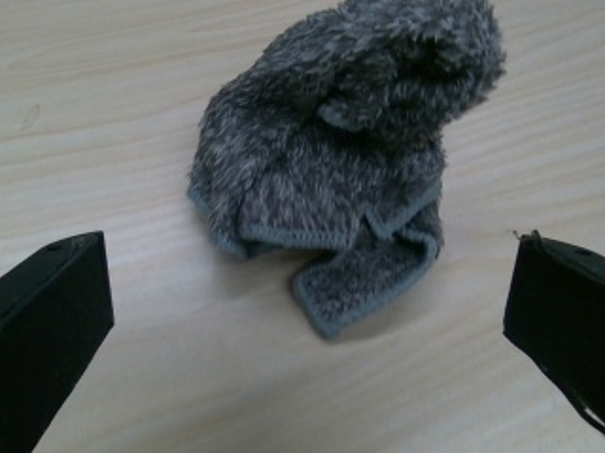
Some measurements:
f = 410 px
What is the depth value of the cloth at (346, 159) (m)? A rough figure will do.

That's 0.15m.

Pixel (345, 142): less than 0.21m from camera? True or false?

true

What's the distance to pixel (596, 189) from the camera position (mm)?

Approximately 210mm.

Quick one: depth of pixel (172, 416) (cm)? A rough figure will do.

Pixel (172, 416) sits about 14cm away.

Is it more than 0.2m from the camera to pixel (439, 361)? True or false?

false

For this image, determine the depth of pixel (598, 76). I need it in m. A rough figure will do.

I'd estimate 0.25m.

